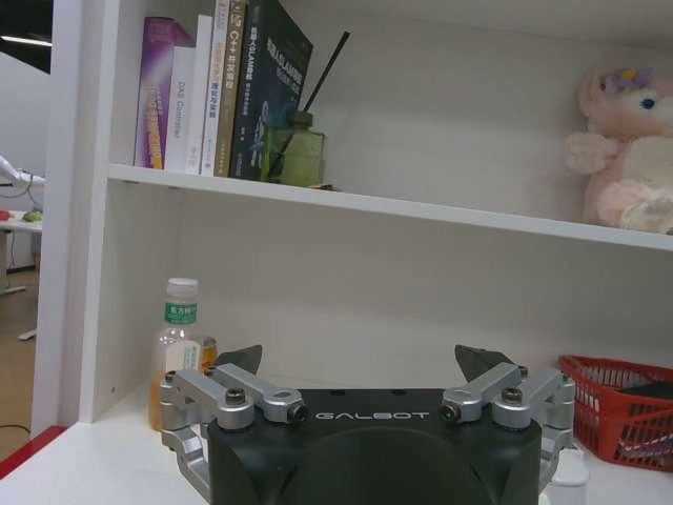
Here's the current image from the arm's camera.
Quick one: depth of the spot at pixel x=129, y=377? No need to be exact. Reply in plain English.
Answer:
The image puts the spot at pixel x=129, y=377 at a depth of 65 cm.
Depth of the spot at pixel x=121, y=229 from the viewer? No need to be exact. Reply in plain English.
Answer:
From the lens, the spot at pixel x=121, y=229 is about 56 cm away.
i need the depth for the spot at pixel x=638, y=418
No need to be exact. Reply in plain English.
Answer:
The spot at pixel x=638, y=418 is at a depth of 59 cm.
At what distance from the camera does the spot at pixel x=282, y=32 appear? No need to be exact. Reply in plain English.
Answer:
In camera coordinates, the spot at pixel x=282, y=32 has a depth of 60 cm.
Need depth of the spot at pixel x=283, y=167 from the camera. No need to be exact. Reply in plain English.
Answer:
Measured from the camera, the spot at pixel x=283, y=167 is 63 cm away.
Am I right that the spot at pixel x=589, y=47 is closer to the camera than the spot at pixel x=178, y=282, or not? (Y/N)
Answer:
N
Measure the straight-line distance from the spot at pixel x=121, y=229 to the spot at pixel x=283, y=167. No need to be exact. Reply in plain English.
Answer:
The direct distance between the spot at pixel x=121, y=229 and the spot at pixel x=283, y=167 works out to 24 cm.
